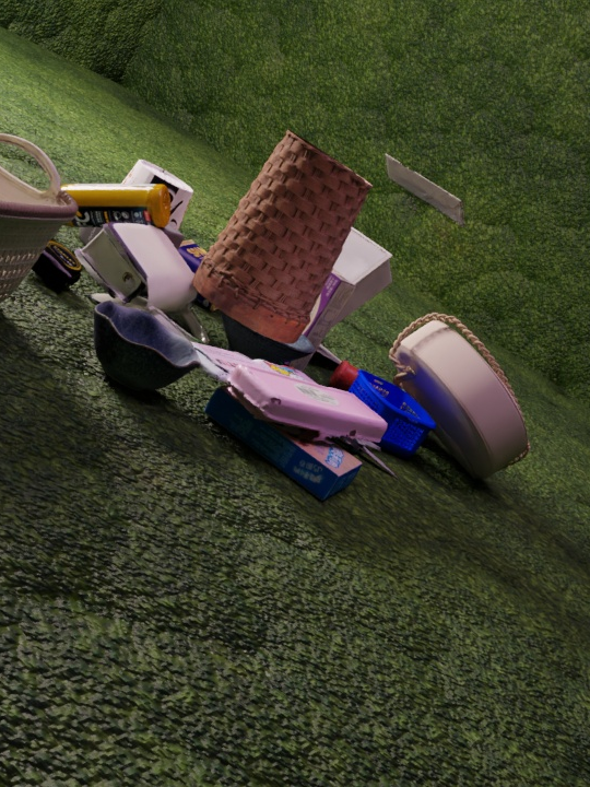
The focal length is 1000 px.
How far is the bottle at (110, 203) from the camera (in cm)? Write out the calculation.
Edges: (63, 192), (171, 192)
True span ≈ 13.4 cm
Span in the image = 171 − 63 = 108 px
Distance = focal length × true span / span in the image = 1000 × 13.4 / 108 = 124.1 cm
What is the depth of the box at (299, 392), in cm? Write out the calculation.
Edges: (198, 356), (387, 425)
True span ≈ 20.8 cm
Span in the image = √((387 − 198)² + (425 − 356)²) = 201 px
Distance = focal length × true span / span in the image = 1000 × 20.8 / 201 = 103.5 cm
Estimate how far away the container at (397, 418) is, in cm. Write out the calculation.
Edges: (349, 387), (423, 441)
True span ≈ 11.7 cm
Span in the image = √((423 − 349)² + (441 − 387)²) = 92 px
Distance = focal length × true span / span in the image = 1000 × 11.7 / 92 = 127.2 cm
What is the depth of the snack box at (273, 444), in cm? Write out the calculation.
Edges: (207, 404), (350, 484)
True span ≈ 16.5 cm
Span in the image = √((350 − 207)² + (484 − 404)²) = 164 px
Distance = focal length × true span / span in the image = 1000 × 16.5 / 164 = 100.6 cm
